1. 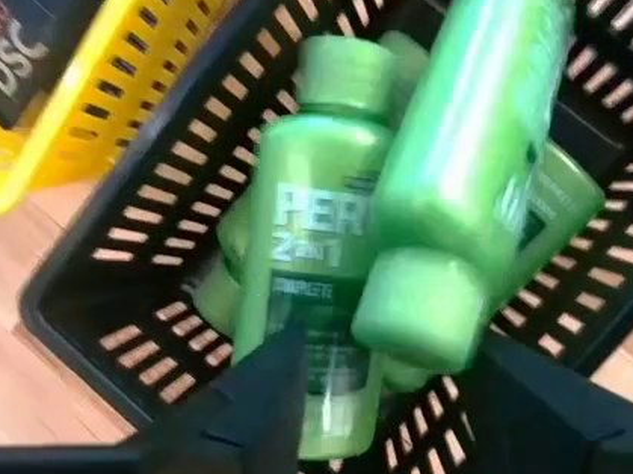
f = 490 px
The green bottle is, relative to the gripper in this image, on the left.
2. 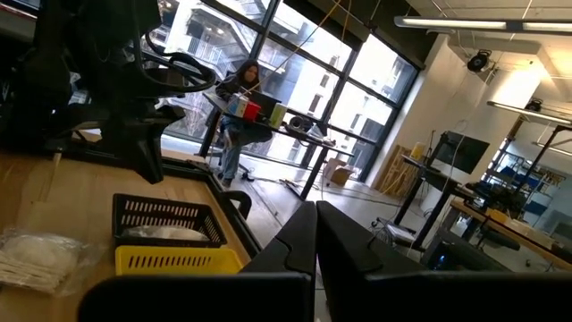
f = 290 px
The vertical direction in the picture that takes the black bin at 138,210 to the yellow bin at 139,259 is down.
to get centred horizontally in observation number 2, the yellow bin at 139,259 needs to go right.
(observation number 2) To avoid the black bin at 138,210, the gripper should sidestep right.
